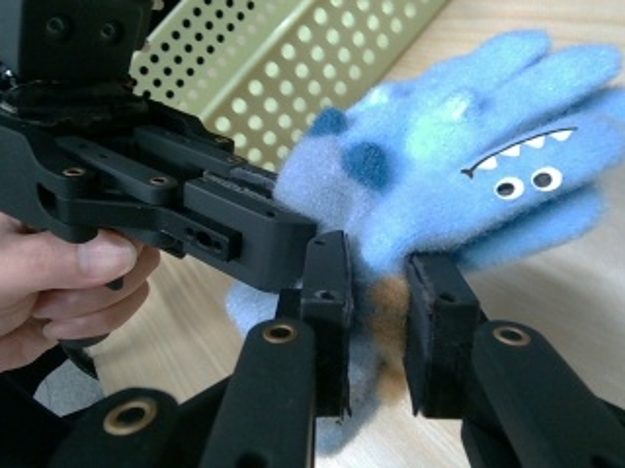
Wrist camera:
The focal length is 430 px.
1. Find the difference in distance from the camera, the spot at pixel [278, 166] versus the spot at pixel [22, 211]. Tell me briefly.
Roughly 157 mm farther from the camera.
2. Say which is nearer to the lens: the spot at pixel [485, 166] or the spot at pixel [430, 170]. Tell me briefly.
The spot at pixel [485, 166], by the look of it.
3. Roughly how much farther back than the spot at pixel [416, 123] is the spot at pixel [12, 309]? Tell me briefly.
The spot at pixel [12, 309] sits 45 mm further back.
